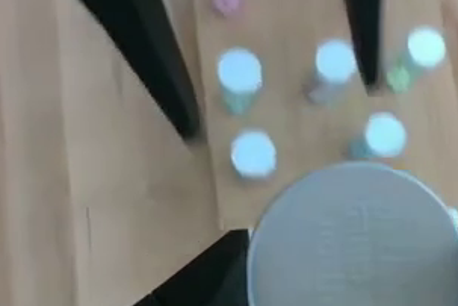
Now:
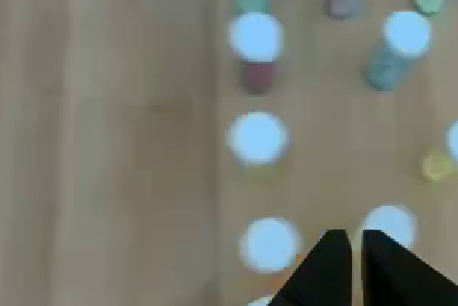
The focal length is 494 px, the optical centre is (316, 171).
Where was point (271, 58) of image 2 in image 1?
[268, 172]
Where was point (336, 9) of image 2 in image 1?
[314, 96]
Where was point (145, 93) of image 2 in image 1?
[145, 179]
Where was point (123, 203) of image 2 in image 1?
[137, 286]
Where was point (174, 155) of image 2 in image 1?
[178, 235]
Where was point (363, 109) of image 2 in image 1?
hidden
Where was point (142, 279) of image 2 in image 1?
out of view
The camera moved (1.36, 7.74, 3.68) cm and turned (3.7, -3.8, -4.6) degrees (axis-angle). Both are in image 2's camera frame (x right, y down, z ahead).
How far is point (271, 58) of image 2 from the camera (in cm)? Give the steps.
Match in image 1: (268, 172)
Lens distortion: small
Without the rotation = (268, 172) rotated by (-3.7, 3.8, 4.6) degrees = (300, 201)
Parallax in y = 201 − 58 = 143 px
Pixels from centre = 201 − 171 = 30 px
Depth = (focal length × move down − pixels from centre × move ahead) ÷ parallax = (494 × 7.74 − 30 × 3.68) ÷ 143 = (3823.56 − 110.4) ÷ 143 = 3713.16 ÷ 143 = 26.0 cm
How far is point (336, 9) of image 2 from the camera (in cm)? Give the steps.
Match in image 1: (314, 96)
Lens distortion: small
Without the rotation = (314, 96) rotated by (-3.7, 3.8, 4.6) degrees = (351, 130)
Parallax in y = 130 − 9 = 121 px
Pixels from centre = 130 − 171 = -41 px
Depth = (focal length × move down − pixels from centre × move ahead) ÷ parallax = (494 × 7.74 − (-41) × 3.68) ÷ 121 = (3823.56 − (-150.88)) ÷ 121 = 3974.44 ÷ 121 = 32.8 cm
